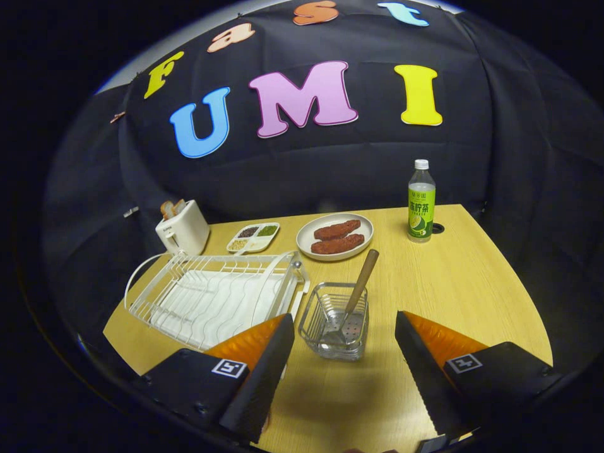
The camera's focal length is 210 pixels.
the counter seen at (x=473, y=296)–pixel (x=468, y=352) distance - 29.9 cm
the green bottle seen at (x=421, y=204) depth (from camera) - 39.6 cm
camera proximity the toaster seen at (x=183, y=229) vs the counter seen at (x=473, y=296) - The counter
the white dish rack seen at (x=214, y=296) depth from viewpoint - 44.8 cm
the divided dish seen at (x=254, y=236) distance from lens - 66.9 cm
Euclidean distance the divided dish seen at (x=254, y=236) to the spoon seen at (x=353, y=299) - 47.2 cm
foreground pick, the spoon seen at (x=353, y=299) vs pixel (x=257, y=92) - The spoon seen at (x=353, y=299)
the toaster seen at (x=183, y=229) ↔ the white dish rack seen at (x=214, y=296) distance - 28.9 cm
